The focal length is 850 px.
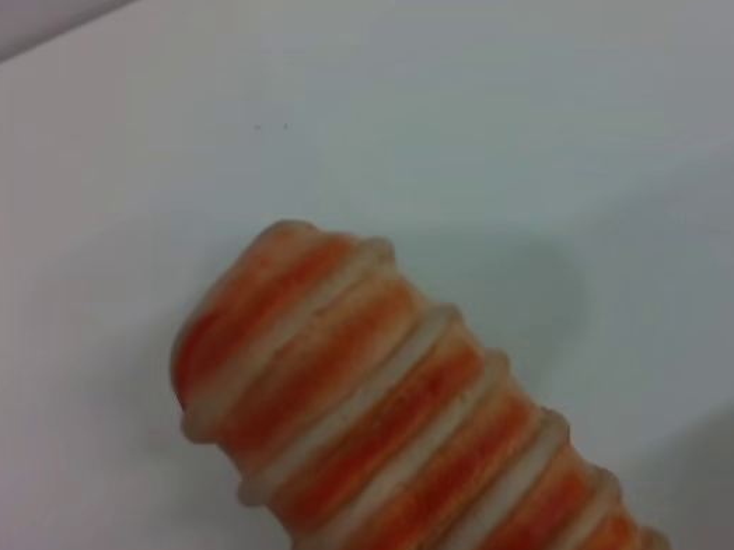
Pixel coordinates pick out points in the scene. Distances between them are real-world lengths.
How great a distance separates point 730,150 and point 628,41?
0.152 feet

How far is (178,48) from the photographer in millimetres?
273

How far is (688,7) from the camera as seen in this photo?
26.4 centimetres

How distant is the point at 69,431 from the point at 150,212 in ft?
0.217

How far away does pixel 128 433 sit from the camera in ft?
0.750

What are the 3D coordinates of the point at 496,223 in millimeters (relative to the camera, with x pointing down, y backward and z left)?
(-15, -243, -37)

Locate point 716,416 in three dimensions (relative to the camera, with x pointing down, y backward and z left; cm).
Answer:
(3.6, -21.8, -8.9)

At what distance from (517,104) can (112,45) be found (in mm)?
128

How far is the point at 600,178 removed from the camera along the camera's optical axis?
0.245m

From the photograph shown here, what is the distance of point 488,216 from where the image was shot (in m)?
0.244

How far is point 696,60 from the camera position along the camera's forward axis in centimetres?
25.7

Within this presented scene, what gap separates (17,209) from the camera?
256mm

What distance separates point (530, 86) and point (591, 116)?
0.021 m

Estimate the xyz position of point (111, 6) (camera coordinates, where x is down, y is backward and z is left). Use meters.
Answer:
(-0.088, -0.283, 0.083)

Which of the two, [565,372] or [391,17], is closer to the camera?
[565,372]

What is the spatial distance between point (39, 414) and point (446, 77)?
0.152 m

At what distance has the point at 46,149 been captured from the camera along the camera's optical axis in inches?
10.36

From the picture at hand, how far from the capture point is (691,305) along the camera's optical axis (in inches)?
9.02

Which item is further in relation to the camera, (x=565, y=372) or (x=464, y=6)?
(x=464, y=6)

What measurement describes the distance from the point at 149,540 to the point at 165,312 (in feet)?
0.201
